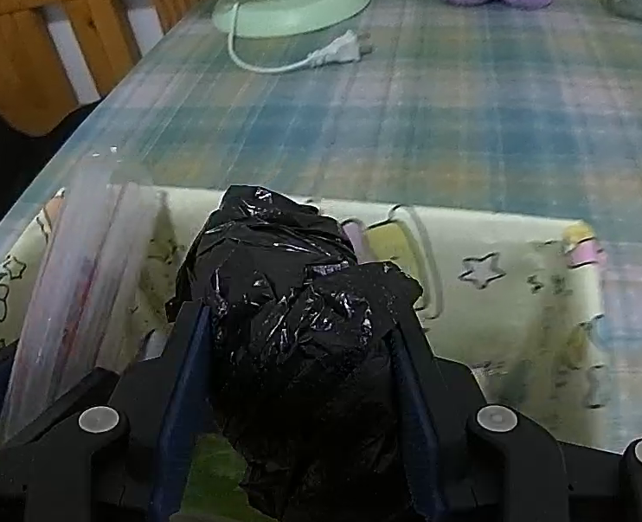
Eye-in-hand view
pixel <363, 186> depth estimate:
318 millimeters.
pixel <582, 429> camera range:
113 millimeters.
depth diff pixel <103, 69> - pixel <599, 377>:
612 millimeters.
nearer of pixel <467, 29> and pixel <638, 364>:
Pixel <638, 364>.
real distance pixel <103, 69> to pixel <638, 364>:
779 millimeters.
real distance pixel <363, 186> to pixel <599, 377>:
219 millimeters.
camera depth of pixel <395, 397>:
102 millimeters.
